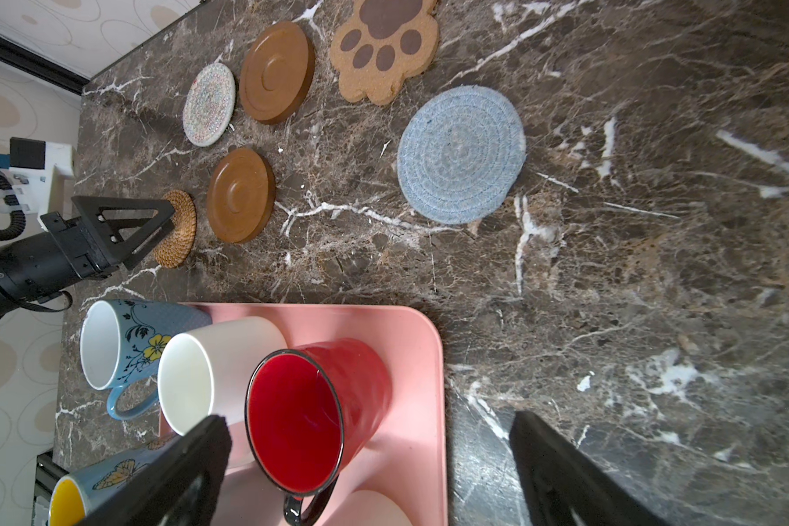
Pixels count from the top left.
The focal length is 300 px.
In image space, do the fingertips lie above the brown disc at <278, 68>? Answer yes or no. No
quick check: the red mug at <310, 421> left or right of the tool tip left
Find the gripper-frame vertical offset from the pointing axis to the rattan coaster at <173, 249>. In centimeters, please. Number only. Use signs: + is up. -8.8
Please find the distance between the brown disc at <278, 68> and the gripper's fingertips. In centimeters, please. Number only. 38.2
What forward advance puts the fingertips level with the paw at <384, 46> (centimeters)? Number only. 28.1
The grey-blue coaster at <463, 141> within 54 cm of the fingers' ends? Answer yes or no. Yes
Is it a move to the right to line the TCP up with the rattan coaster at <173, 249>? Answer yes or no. No
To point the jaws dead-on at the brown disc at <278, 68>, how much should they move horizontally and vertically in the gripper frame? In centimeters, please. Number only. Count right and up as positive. [-10.4, 12.1]
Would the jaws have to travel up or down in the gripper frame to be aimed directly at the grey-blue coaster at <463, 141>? up
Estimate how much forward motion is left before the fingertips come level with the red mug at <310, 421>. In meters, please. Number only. 0.107
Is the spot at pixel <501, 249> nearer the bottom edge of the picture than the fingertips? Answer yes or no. No
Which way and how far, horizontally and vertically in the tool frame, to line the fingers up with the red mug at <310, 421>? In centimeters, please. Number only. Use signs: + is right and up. [-4.9, -14.1]
